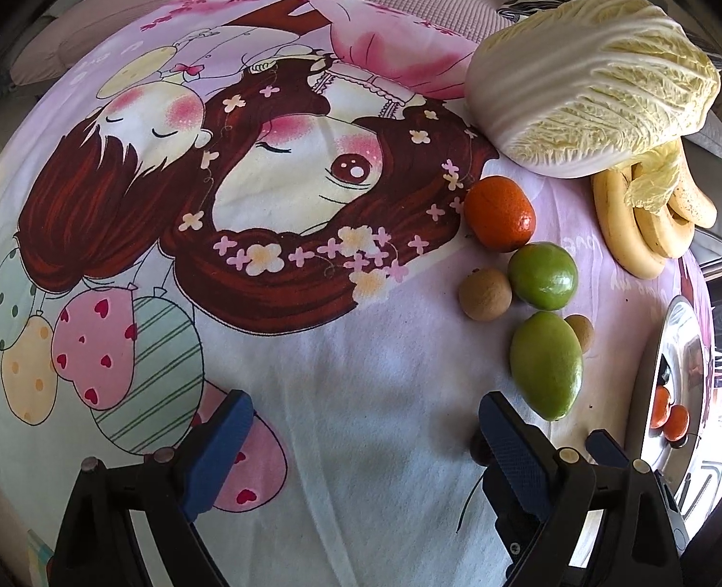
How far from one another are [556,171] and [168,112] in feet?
0.806

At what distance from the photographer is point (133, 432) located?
0.091m

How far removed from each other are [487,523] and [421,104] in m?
0.256

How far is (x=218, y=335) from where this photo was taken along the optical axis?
11.3 centimetres

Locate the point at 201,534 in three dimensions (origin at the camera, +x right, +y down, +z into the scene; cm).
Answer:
(-7.4, 10.8, 8.5)

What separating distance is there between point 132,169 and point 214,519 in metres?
0.184

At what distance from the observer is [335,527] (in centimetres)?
10.0

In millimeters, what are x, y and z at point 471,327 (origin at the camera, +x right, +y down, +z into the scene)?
(54, 16, 136)

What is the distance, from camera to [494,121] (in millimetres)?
146

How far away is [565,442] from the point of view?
131 mm

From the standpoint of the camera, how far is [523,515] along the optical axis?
0.225 ft

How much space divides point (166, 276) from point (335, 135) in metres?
0.112

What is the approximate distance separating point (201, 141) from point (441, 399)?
0.182 metres

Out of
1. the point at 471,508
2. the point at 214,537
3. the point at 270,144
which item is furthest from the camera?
the point at 270,144

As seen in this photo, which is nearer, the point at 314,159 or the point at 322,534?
the point at 322,534

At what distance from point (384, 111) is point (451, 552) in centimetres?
25.4

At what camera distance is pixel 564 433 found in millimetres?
132

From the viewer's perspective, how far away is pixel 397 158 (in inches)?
5.85

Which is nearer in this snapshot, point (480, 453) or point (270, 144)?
point (480, 453)

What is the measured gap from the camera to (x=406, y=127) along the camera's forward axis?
155 millimetres

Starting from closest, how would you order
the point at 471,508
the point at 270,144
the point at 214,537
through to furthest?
the point at 214,537 → the point at 471,508 → the point at 270,144

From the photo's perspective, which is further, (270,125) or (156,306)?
(270,125)

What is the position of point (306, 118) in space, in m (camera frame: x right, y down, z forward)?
(-0.031, -0.098, 0.143)
